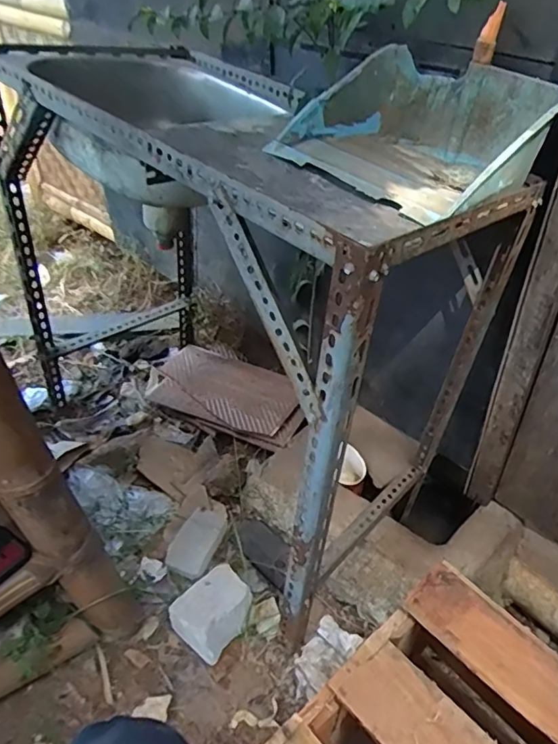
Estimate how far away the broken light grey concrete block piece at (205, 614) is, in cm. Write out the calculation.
Opposite edges: (185, 643), (245, 582)
Physical span ~ 15.2 cm
Span in the image = sqrt((245 - 185)**2 + (643 - 582)**2) = 86 px
Focal length ~ 530 px
Depth = focal length * physical span / span in the image = 530 * 15.2 / 86 = 93.7 cm
